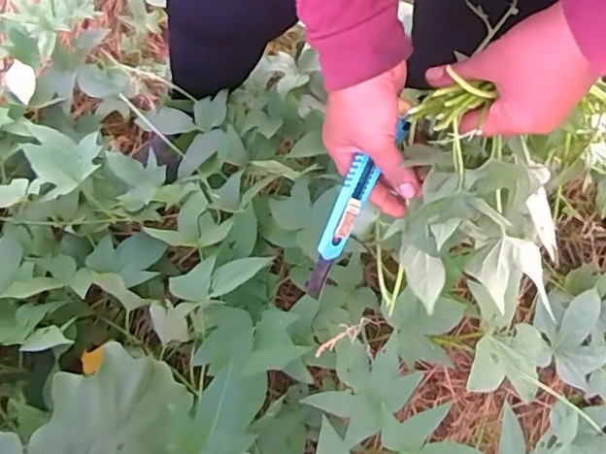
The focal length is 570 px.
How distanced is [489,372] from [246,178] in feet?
1.329

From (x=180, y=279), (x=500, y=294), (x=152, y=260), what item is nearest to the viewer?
(x=500, y=294)

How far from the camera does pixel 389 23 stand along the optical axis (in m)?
0.414

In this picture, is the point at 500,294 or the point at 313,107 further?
the point at 313,107

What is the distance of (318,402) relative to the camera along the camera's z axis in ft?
2.362

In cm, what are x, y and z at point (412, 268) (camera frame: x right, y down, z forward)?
(9.2, 3.5, 47.9)

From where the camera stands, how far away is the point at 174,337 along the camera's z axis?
0.747m

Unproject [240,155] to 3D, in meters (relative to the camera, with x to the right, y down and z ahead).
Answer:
(-0.090, -0.102, 0.813)

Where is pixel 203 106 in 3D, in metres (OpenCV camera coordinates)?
(-0.148, -0.179, 0.841)

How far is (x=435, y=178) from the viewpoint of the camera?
0.442 metres

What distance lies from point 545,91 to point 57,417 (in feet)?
1.646

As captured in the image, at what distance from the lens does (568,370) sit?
78.9cm

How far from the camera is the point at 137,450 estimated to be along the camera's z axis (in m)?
0.544

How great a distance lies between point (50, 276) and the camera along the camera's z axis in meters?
0.787

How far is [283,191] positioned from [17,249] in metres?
0.377

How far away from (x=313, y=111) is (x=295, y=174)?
10.1 centimetres

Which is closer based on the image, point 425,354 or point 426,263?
point 426,263

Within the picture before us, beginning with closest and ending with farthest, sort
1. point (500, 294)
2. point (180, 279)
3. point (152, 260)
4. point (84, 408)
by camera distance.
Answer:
point (500, 294) → point (84, 408) → point (180, 279) → point (152, 260)

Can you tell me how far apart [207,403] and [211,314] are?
15.8 centimetres

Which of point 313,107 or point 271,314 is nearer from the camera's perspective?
point 271,314

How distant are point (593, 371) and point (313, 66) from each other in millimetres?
600

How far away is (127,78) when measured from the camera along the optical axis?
0.916 m

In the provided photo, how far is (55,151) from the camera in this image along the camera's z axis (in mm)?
766
